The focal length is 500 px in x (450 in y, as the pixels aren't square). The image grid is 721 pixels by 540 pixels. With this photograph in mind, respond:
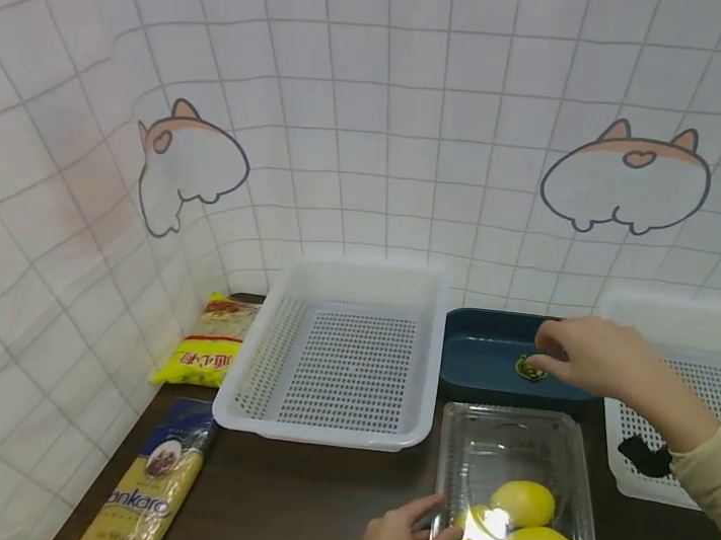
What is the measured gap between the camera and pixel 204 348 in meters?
0.797

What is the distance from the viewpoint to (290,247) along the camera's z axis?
0.870m

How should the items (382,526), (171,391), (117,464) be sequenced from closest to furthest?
(382,526) < (117,464) < (171,391)

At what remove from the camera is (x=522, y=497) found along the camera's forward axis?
0.574 meters

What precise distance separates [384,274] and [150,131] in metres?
0.402

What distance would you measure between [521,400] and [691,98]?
47.0 cm

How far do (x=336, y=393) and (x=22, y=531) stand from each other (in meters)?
0.382

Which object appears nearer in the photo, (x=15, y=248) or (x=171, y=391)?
(x=15, y=248)

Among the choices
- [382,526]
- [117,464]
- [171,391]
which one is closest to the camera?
[382,526]

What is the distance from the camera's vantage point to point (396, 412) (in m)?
0.727

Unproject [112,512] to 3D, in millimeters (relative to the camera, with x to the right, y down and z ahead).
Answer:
(-291, 320, 630)

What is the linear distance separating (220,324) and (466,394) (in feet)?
1.335

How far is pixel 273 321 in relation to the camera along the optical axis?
783mm

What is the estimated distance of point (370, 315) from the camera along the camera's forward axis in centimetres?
87.9

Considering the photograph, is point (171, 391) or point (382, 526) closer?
point (382, 526)

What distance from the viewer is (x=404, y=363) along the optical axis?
0.796 m

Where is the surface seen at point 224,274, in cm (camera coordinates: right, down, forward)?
(-23.2, 1.0, 91.1)

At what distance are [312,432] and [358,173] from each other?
394mm

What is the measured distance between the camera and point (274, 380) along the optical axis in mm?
769

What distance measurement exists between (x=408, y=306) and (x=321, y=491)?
35.0cm

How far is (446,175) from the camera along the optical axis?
69.9 cm

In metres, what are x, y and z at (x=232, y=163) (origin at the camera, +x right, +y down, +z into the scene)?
(-0.178, -0.167, 0.751)

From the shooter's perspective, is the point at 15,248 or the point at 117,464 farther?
the point at 117,464
